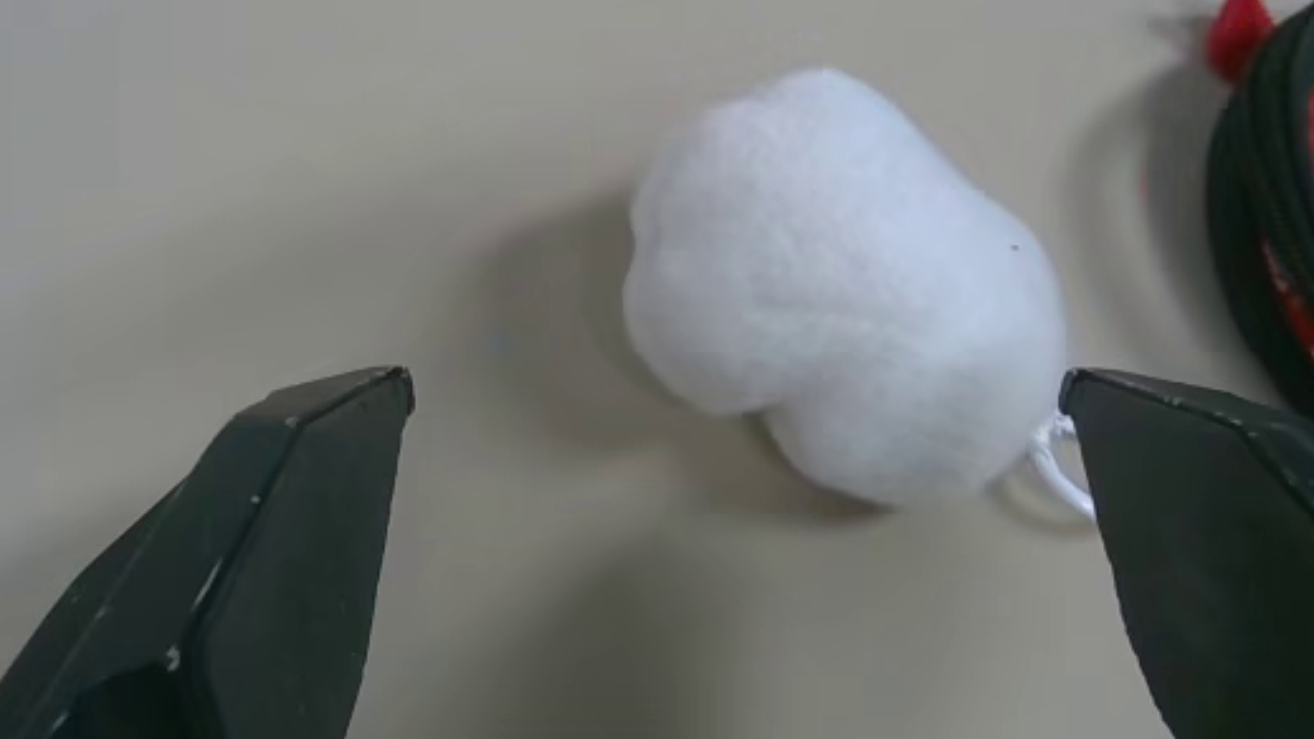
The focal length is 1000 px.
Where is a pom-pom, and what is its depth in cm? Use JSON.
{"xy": [844, 282], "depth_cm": 11.8}
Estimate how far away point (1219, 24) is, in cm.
21.1
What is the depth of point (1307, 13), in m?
0.19
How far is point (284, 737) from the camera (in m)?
0.07
